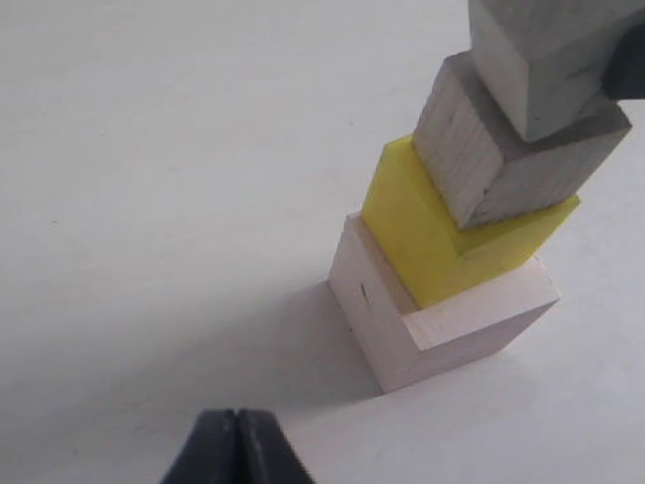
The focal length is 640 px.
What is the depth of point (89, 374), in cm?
38.3
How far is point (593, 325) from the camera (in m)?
0.40
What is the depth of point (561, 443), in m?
0.37
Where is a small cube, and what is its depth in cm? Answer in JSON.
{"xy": [493, 176], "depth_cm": 23.2}
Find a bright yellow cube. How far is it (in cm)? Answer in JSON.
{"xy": [440, 259], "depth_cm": 27.7}
